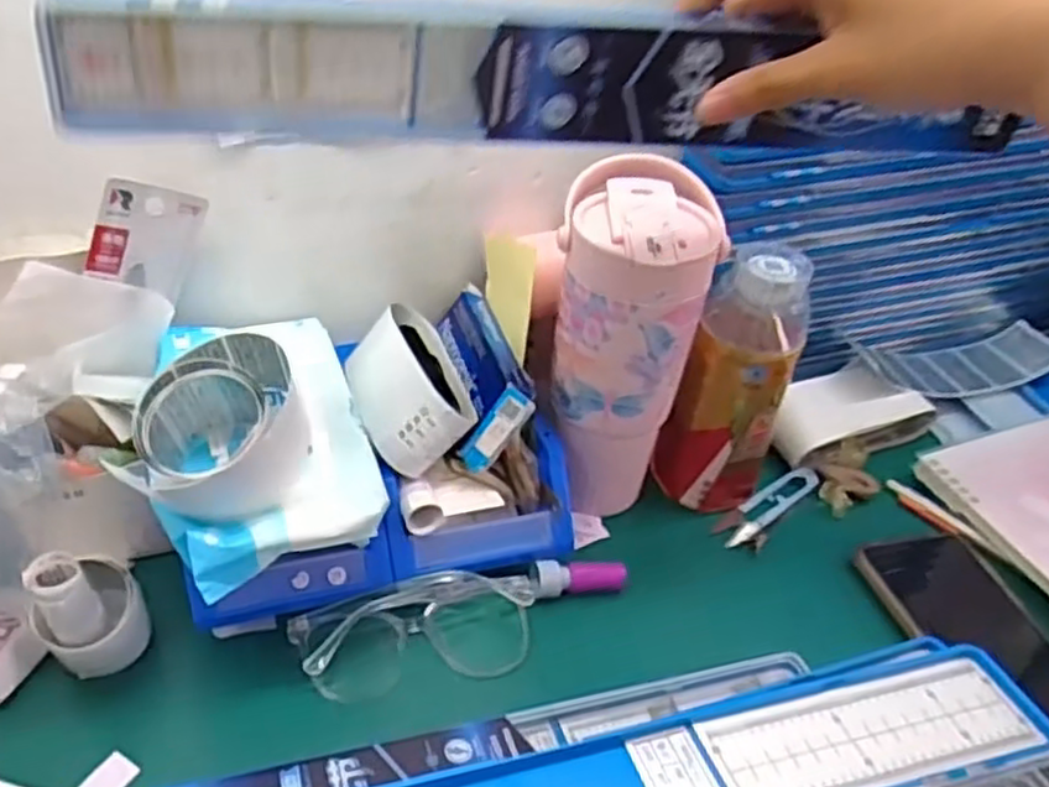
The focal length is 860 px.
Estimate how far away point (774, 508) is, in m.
0.601
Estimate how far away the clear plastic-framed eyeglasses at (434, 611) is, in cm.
52.1
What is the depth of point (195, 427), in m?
0.426
